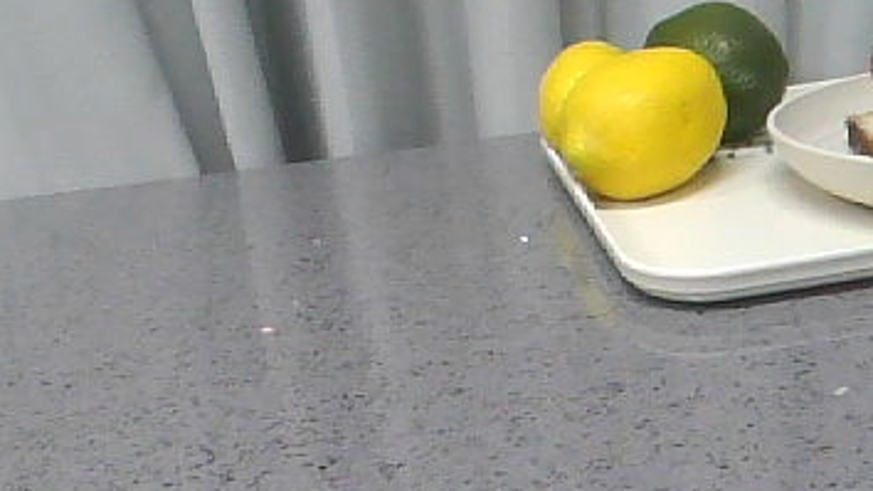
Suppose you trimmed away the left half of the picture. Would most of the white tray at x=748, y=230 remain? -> yes
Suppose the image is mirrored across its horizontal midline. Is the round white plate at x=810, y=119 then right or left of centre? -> right
